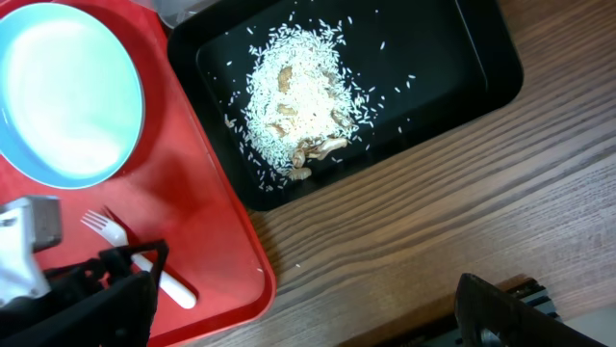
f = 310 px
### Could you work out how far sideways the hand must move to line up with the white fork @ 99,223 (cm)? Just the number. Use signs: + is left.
+23.7

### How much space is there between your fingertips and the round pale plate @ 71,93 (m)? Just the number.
0.363

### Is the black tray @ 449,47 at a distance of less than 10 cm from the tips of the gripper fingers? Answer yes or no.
No

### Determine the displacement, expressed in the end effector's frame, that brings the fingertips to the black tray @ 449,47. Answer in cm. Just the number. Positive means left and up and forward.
-13.3, +5.7, +24.0

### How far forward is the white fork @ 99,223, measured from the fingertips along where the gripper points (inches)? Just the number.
8.9

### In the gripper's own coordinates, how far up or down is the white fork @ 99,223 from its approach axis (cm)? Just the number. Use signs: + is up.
-12.9

